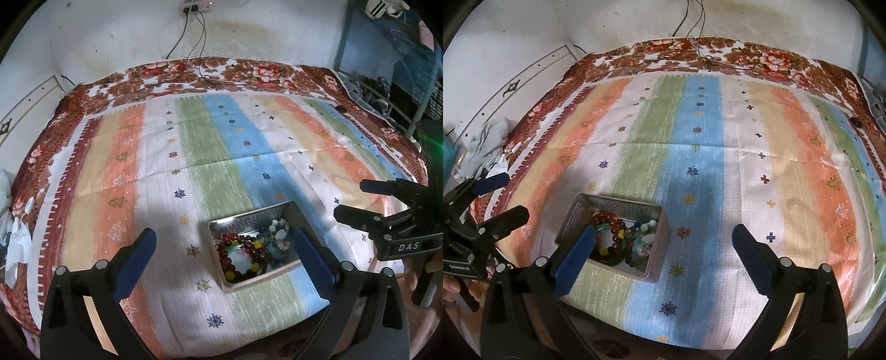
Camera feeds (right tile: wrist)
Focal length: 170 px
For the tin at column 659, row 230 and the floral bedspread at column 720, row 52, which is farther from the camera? The floral bedspread.
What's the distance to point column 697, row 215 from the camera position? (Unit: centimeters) 25.8 cm.
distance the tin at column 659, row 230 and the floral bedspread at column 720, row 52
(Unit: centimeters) 90.0 cm.
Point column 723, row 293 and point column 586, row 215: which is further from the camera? Point column 586, row 215.
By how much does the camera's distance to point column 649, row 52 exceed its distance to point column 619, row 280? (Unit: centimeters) 55.7 cm.
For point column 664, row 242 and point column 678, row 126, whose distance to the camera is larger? Point column 678, row 126.
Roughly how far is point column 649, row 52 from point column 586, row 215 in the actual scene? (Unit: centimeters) 93.6 cm.
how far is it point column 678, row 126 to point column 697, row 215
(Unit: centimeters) 22.4 cm.
